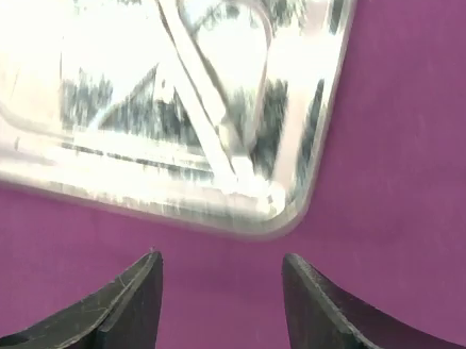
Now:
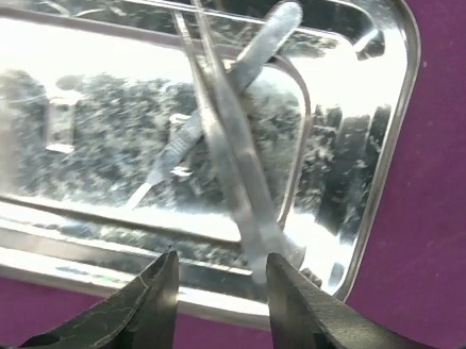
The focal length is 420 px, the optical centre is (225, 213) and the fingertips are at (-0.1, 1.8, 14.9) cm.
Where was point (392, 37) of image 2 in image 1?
out of view
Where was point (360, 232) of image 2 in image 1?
[313, 156]
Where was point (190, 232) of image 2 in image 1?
[176, 156]
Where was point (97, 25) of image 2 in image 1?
out of view
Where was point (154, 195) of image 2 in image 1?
[144, 121]
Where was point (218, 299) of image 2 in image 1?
[200, 216]
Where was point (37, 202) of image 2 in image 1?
[53, 131]
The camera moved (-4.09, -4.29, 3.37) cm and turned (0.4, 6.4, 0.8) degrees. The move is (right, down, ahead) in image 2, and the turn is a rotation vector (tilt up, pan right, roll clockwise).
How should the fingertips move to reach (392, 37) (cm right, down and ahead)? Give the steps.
In image 1: out of view, so can't triangulate
Estimated depth: about 17.7 cm
Right of the camera = (x - centre x) * depth / focal length = (392 - 225) * 17.7 / 420 = 7.0 cm
Down from the camera = (y - centre y) * depth / focal length = (37 - 213) * 17.7 / 420 = -7.4 cm
From the fingertips = (right, down, depth) - fingertips = (7.0, -7.4, 17.7) - (-0.1, 1.8, 14.9) = (7.1, -9.2, 2.8) cm
Is that point where the fingertips would close? no
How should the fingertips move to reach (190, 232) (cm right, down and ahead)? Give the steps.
In image 1: (176, 156)
Lens distortion: small
Without the rotation = (176, 156) rotated by (-0.4, -6.4, -0.8) degrees = (127, 159)
Parallax in y = 159 - 232 = -73 px
Pixels from centre = 159 - 213 = -54 px
Depth = (focal length * move down - pixels from centre * move ahead) / parallax = (420 * (-4.29) - (-54) * 3.37) / (-73) = (-1801.8 - (-181.98)) / (-73) = -1619.82 / (-73) = 22.2 cm
Right of the camera = (x - centre x) * depth / focal length = (190 - 225) * 22.2 / 420 = -1.9 cm
Down from the camera = (y - centre y) * depth / focal length = (232 - 213) * 22.2 / 420 = 1.0 cm
From the fingertips = (right, down, depth) - fingertips = (-1.9, 1.0, 22.2) - (-0.1, 1.8, 14.9) = (-1.8, -0.8, 7.3) cm
Is that point where the fingertips would close? no
